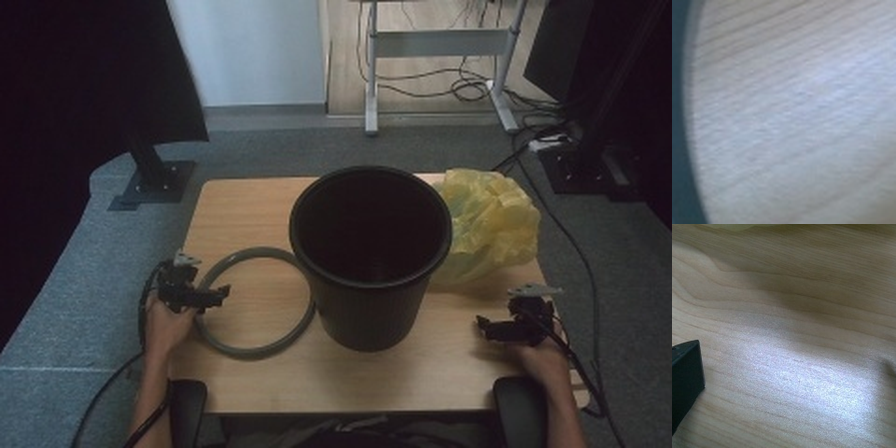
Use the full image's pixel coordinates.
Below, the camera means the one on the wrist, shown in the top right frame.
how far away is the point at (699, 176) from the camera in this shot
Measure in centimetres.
Roughly 13.1 cm
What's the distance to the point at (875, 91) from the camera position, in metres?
Roughly 0.143 m
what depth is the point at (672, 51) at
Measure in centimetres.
Roughly 12.2 cm
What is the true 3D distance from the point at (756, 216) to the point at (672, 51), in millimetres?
Roughly 49 mm
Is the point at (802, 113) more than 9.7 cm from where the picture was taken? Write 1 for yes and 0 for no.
1
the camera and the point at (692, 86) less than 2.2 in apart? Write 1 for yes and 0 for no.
0
